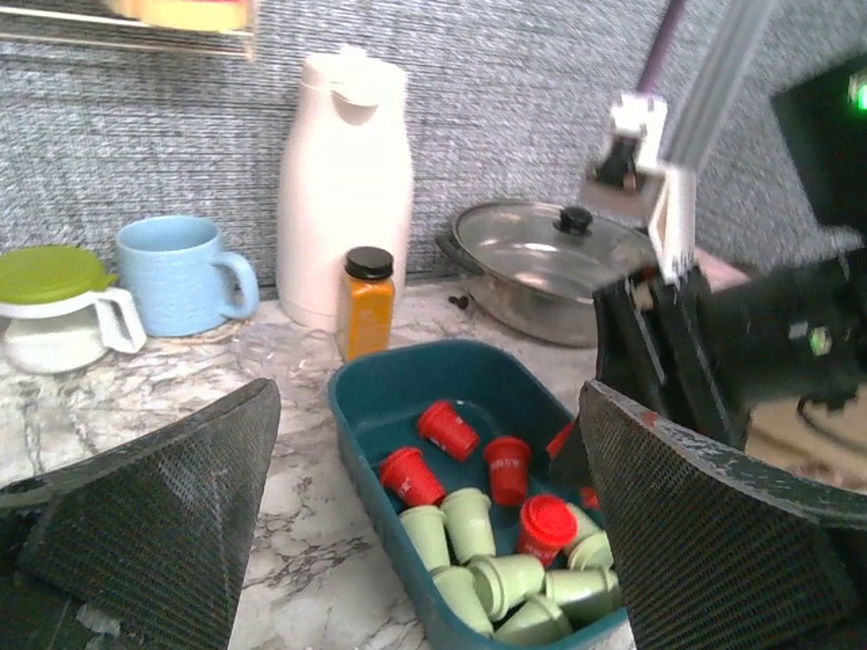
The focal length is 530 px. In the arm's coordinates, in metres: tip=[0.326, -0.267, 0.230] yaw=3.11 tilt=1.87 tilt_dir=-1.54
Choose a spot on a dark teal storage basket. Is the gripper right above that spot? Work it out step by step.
Dark teal storage basket: pixel (381, 393)
Spot straight below the gripper: below the picture
Offset right in the picture ≈ -0.006 m
Offset up in the picture ≈ 0.222 m
Picture right, in the arm's axes = (cos(yaw), sin(yaw)) = (cos(3.11), sin(3.11)) = (-1.000, 0.032)
Picture up, in the arm's axes = (-sin(yaw), cos(yaw)) = (-0.032, -1.000)
Move = offset right * picture right + offset up * picture up = -0.006 * (-1.000, 0.032) + 0.222 * (-0.032, -1.000) = (-0.001, -0.222) m
Target = tip + move = (0.326, -0.267) + (-0.001, -0.222) = (0.325, -0.489) m
Distance to move = sqrt((-0.001)^2 + (-0.222)^2) = 0.222 m
Lined up (within 0.02 m)? 0.222 >= 0.02, so no
